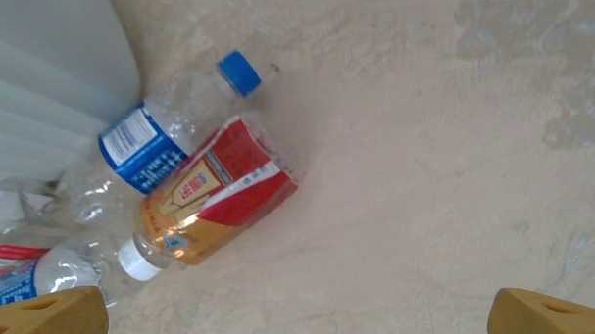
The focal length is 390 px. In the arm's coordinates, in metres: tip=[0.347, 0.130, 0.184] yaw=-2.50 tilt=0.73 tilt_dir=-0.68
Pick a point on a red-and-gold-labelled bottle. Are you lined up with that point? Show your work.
Red-and-gold-labelled bottle: at (215, 193)
Where the gripper would land if it went straight down: (357, 277)
Error right in the picture: about -0.075 m
Error up in the picture: about 0.050 m
Picture right, in the arm's axes = (cos(yaw), sin(yaw)) = (cos(-2.50), sin(-2.50)) = (-0.801, -0.598)
Picture up, in the arm's axes = (-sin(yaw), cos(yaw)) = (0.598, -0.801)
Move = error right * picture right + error up * picture up = -0.075 * (-0.801, -0.598) + 0.050 * (0.598, -0.801) = (0.090, 0.005) m
Goal = tip + move = (0.347, 0.130) + (0.090, 0.005) = (0.437, 0.135) m
Distance to move = sqrt(0.090^2 + 0.005^2) = 0.090 m
Lined up (within 0.02 m)? 0.090 >= 0.02, so no
